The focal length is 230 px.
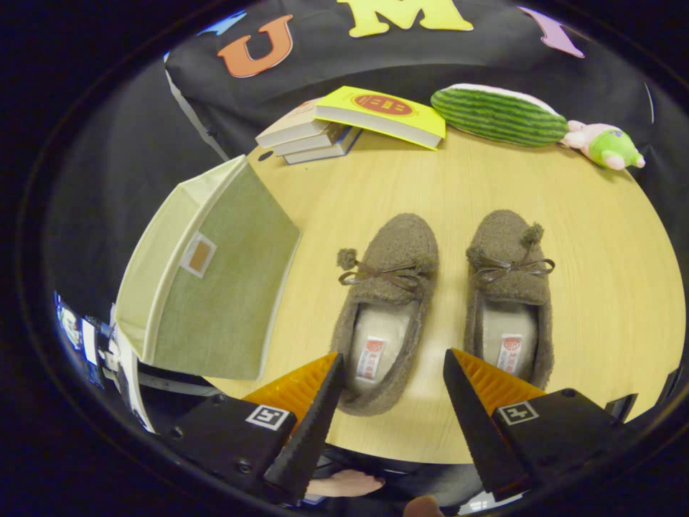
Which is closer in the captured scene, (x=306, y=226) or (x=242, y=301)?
(x=242, y=301)

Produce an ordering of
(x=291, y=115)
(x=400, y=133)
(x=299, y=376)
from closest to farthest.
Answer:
(x=299, y=376)
(x=400, y=133)
(x=291, y=115)

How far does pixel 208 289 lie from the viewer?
8.45 inches

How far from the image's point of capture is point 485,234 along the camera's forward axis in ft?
0.634

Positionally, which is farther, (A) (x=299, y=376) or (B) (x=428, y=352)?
(B) (x=428, y=352)

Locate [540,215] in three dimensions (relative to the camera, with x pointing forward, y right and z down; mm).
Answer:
(232, 259, -72)

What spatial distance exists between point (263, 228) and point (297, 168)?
303 mm

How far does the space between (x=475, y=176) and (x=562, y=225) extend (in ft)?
0.537

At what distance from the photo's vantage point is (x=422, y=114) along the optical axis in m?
0.399

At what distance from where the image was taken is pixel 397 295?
17.6 cm

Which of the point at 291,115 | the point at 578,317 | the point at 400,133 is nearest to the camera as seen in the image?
the point at 578,317

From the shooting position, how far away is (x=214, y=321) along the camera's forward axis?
0.217 meters

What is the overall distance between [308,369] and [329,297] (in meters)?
0.178

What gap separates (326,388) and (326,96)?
0.551 meters

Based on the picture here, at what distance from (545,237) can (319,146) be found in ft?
1.505

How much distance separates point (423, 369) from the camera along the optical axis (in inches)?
8.19

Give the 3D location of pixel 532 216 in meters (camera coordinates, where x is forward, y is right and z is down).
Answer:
(0.237, 0.246, -0.070)

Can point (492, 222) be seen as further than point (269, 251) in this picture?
No

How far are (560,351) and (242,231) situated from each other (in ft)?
1.264

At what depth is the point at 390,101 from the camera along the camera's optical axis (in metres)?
0.413

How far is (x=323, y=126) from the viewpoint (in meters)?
0.417

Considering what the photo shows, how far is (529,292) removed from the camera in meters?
0.139

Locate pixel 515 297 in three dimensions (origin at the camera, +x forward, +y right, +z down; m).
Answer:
(0.144, 0.130, 0.034)
